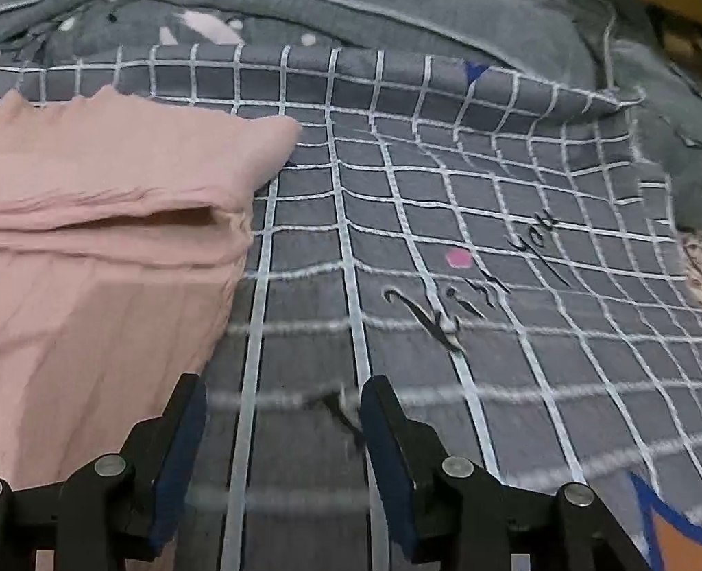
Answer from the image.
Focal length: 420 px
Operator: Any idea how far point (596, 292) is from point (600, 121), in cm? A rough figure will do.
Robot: 23cm
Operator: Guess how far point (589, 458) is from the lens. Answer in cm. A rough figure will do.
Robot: 14cm
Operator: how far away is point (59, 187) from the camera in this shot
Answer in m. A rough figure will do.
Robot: 0.18m
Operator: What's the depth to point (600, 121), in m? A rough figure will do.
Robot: 0.37m
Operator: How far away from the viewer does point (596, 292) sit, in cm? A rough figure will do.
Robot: 25cm
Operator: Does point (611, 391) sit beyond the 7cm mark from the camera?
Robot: Yes
